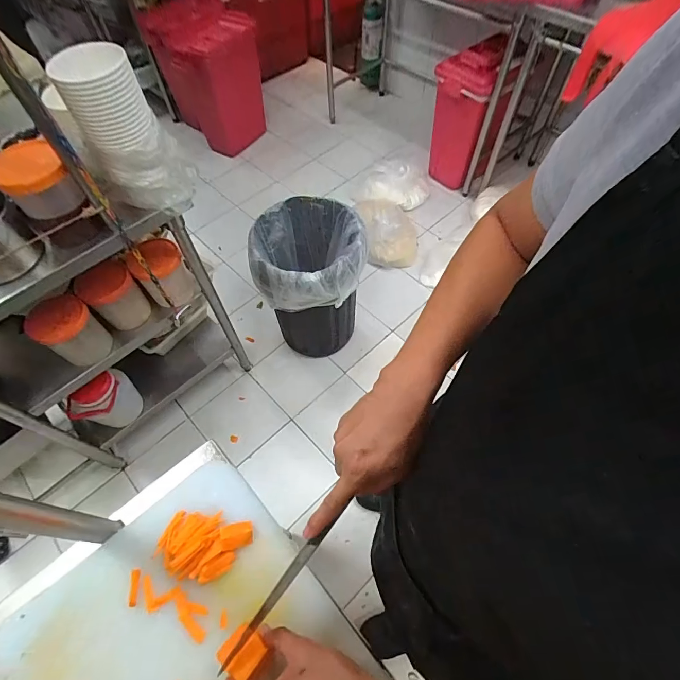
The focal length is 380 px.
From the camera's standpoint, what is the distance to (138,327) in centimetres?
116.5

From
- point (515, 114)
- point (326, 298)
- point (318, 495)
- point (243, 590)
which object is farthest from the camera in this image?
point (515, 114)

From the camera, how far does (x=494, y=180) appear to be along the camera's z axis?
237.0cm

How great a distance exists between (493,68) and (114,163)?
1828 millimetres

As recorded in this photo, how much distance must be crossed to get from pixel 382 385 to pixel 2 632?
0.547 metres

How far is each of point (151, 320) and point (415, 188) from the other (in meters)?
1.680

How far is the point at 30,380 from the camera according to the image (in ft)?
3.668

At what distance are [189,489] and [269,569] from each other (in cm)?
15.7

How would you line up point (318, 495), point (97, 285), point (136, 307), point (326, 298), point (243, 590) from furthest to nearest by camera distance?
1. point (318, 495)
2. point (326, 298)
3. point (136, 307)
4. point (97, 285)
5. point (243, 590)

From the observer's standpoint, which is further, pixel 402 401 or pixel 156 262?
pixel 156 262

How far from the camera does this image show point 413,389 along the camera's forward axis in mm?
374

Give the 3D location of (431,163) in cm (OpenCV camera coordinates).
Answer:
(54.7, -105.8, 235.1)

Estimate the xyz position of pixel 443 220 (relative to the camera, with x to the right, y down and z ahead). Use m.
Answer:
(0.580, -0.665, 2.178)

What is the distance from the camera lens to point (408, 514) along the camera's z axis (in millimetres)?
355

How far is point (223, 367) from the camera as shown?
5.183 feet

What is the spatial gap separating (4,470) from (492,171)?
2.649m

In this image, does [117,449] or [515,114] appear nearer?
[117,449]

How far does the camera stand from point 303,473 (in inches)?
57.36

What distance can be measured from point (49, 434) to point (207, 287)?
0.629m

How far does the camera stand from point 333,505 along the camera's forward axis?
371 mm

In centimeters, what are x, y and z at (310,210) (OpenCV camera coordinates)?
(-10.7, -46.1, 138.3)

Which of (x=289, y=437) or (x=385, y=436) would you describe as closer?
(x=385, y=436)

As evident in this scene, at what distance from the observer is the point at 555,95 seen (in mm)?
2104
